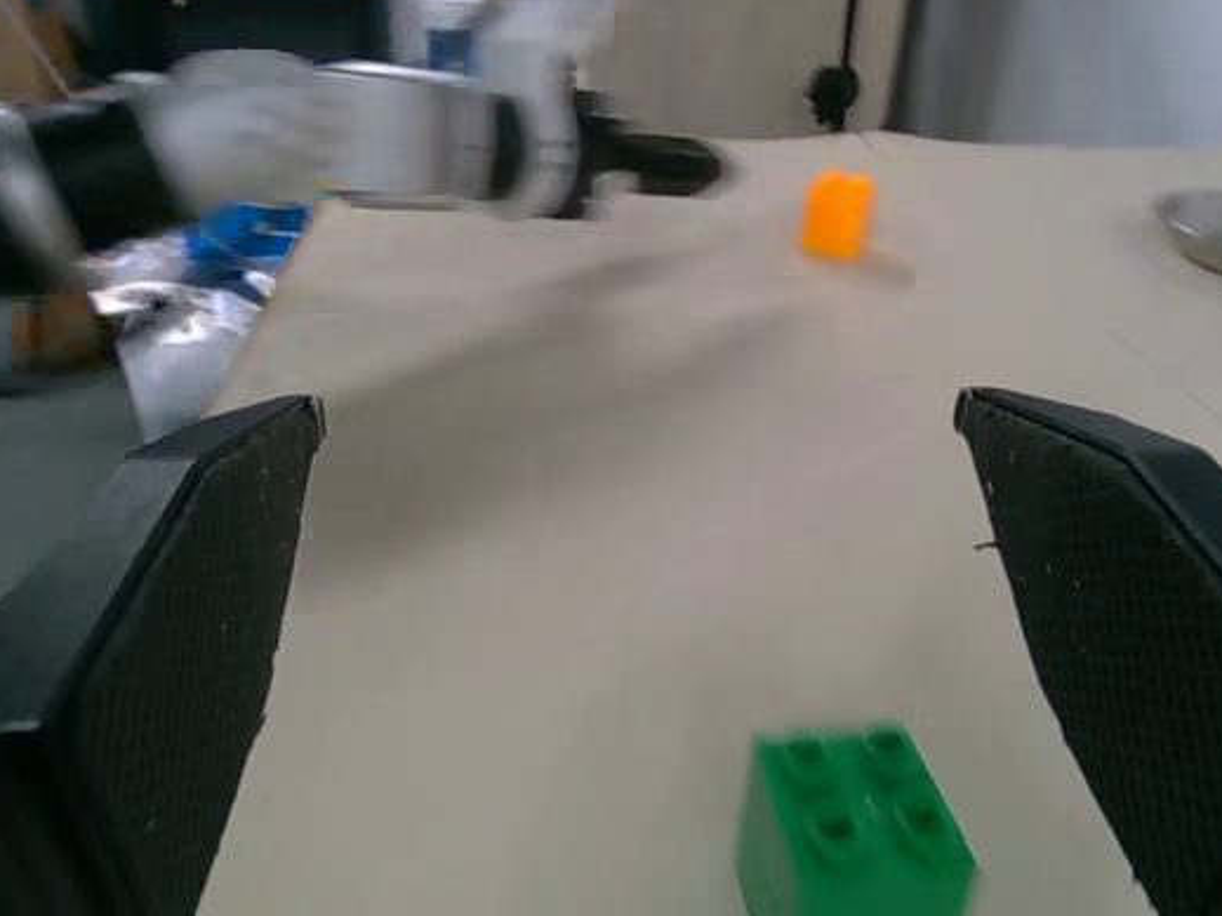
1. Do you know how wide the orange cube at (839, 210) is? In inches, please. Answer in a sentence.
A grasp on the orange cube at (839, 210) requires a jaw opening of about 1.5 in.
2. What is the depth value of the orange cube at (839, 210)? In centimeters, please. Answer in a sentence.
The distance between the lens and the orange cube at (839, 210) is 52.6 cm.
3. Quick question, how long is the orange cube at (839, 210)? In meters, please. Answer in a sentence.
At its longest, the orange cube at (839, 210) measures roughly 0.056 m.
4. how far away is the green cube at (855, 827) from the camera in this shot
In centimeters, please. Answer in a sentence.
Seen from the camera, the green cube at (855, 827) lies at a depth of 16.8 cm.
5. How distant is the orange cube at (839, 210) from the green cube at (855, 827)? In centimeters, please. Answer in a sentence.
Measured point to point, the green cube at (855, 827) and the orange cube at (839, 210) are 40.4 cm apart.
